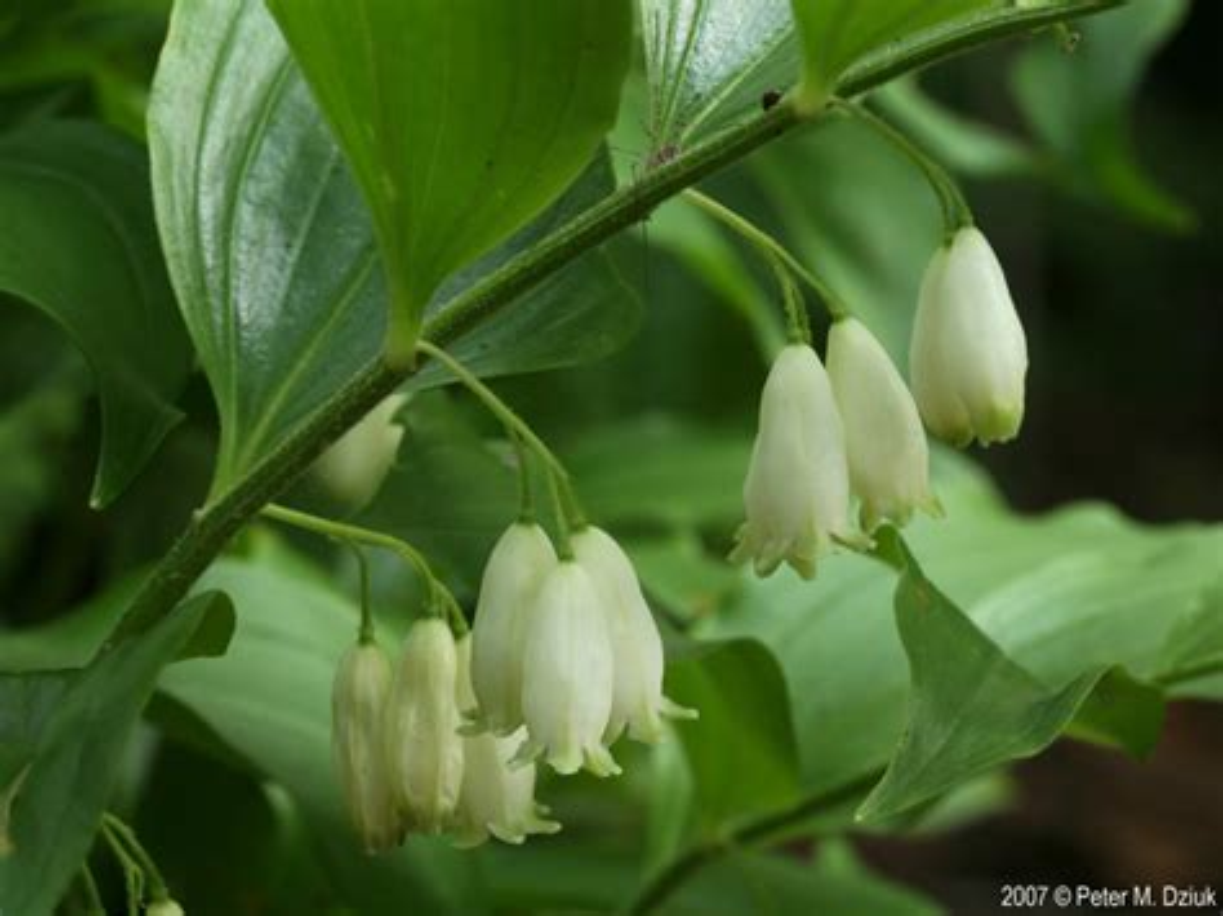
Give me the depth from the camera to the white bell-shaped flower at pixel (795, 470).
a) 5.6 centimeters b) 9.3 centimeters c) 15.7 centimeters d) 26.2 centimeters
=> d
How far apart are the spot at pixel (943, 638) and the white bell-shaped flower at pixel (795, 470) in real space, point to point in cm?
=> 1.8 centimeters
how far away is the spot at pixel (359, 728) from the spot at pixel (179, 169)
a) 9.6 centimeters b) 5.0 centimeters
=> b
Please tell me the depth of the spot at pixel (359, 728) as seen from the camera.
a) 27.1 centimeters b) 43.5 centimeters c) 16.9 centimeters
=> a
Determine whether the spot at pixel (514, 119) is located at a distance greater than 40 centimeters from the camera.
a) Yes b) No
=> b
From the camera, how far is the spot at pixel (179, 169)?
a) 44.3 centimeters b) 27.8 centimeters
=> b
